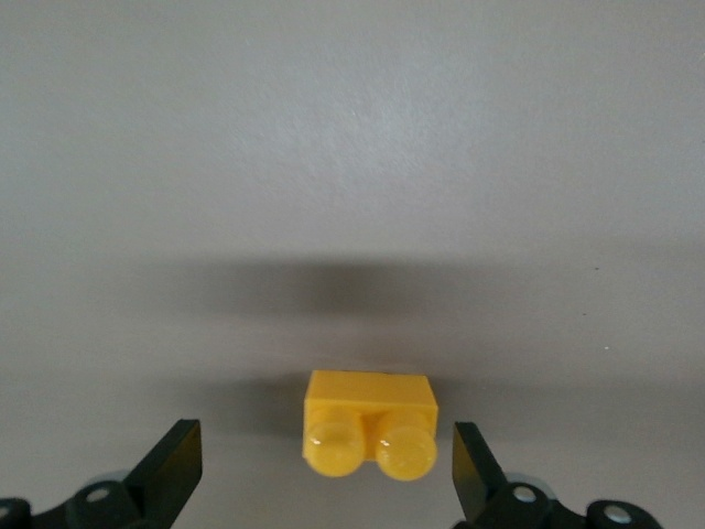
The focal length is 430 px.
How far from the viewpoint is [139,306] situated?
231 mm

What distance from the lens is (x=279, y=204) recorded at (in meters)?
0.223

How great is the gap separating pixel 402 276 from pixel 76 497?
0.542 ft

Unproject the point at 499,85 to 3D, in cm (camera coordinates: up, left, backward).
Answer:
(9.3, -7.2, -21.4)

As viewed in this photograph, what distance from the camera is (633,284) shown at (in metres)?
0.230

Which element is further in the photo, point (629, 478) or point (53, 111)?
point (629, 478)

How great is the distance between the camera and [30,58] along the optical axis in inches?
8.34

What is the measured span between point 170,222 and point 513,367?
0.202m

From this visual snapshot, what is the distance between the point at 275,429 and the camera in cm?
24.3

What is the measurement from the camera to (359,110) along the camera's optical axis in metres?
0.216

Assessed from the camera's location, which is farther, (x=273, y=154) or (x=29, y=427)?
(x=29, y=427)

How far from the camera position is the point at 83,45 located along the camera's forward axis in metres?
0.211

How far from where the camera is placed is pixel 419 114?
216 millimetres

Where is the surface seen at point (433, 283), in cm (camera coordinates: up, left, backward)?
(-0.8, -4.2, -23.0)

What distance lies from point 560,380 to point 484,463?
0.141 m

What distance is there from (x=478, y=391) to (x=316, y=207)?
5.34 inches

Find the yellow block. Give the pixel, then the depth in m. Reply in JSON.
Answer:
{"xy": [369, 424], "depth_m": 0.204}

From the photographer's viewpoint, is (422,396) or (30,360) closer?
(422,396)
